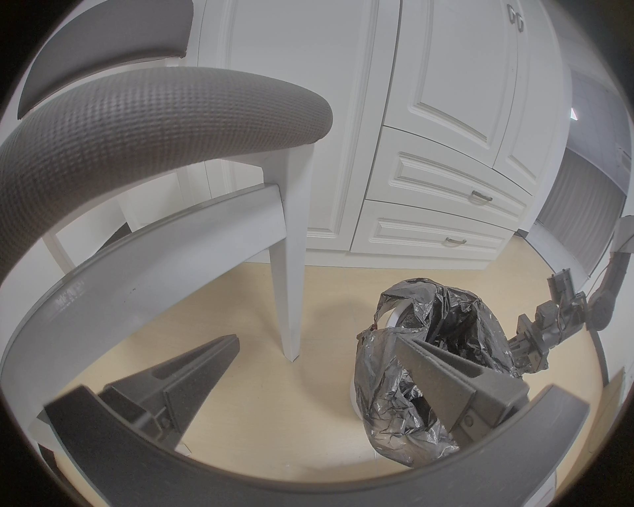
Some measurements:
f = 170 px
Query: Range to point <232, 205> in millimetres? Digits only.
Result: 83
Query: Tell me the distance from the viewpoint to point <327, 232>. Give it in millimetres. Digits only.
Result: 492
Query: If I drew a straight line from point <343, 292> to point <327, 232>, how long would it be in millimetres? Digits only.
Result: 191
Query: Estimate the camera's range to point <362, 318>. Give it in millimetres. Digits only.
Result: 457
